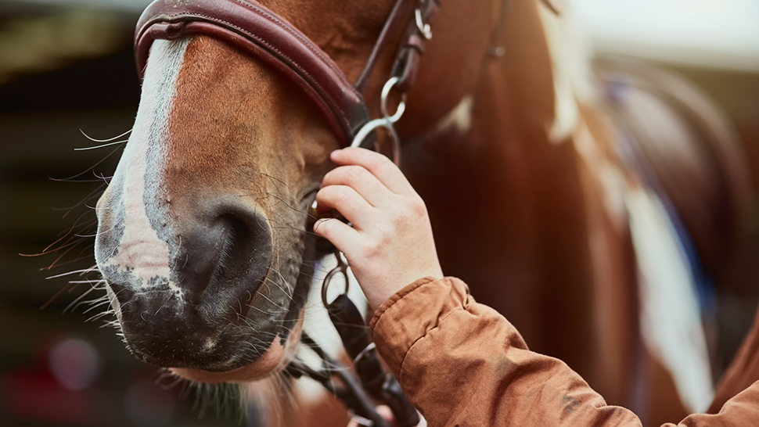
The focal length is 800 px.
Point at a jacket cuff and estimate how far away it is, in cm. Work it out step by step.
Location: (415, 316)
Edges: (377, 348), (457, 278)
Size in pixels = √((457 - 377)² + (348 - 278)²) = 106 px
Real size ≈ 9.5 cm
Depth = focal length × real size / size in pixels = 800 × 9.5 / 106 = 71.7 cm
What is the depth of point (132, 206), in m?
0.73
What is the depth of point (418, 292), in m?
0.72
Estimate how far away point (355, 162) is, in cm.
80.2
